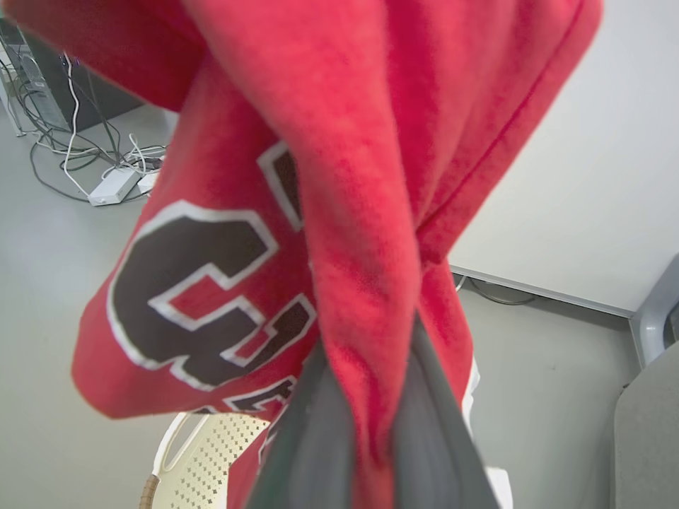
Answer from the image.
the spot at x=100, y=206 z-depth:
1112 millimeters.
depth reading for the spot at x=576, y=202:
514 millimeters.
camera-to-spot at x=486, y=338 distance:
662 millimeters.
real distance the spot at x=576, y=202 to the spot at x=100, y=206:
1264 millimeters.
depth margin the spot at x=134, y=157 over the spot at x=644, y=57:
934 millimeters.
dist the spot at x=155, y=156 to the spot at x=486, y=338:
1228 millimeters.
depth at the spot at x=155, y=156:
1266 millimeters.
lens-to-spot at x=137, y=480 distance:
522 millimeters.
